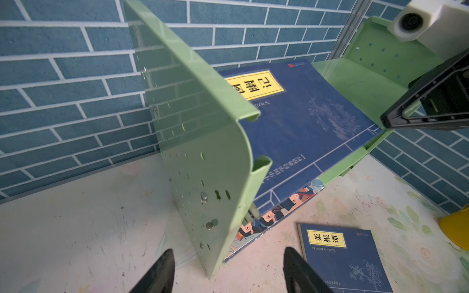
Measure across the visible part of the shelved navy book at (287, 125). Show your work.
Actual size ~ 12.5 cm
Edges: (246, 66), (321, 173)
Size in pixels = sqrt((321 - 246)**2 + (173 - 66)**2) = 131 px
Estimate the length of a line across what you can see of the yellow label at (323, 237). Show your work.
Actual size ~ 9.4 cm
Edges: (308, 236), (344, 240)
Size in pixels = sqrt((344 - 308)**2 + (240 - 236)**2) = 36 px
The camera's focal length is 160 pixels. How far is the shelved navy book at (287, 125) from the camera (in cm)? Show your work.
Distance = focal length * actual size / size in pixels = 160 * 12.5 / 131 = 15.3 cm
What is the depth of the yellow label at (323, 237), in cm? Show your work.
Distance = focal length * actual size / size in pixels = 160 * 9.4 / 36 = 41.8 cm
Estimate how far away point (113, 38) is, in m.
0.302
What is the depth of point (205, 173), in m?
0.116
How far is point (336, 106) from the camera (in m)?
0.176
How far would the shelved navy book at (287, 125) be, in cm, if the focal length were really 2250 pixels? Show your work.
Distance = focal length * actual size / size in pixels = 2250 * 12.5 / 131 = 214.7 cm
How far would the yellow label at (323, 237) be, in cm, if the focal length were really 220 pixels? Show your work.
Distance = focal length * actual size / size in pixels = 220 * 9.4 / 36 = 57.4 cm
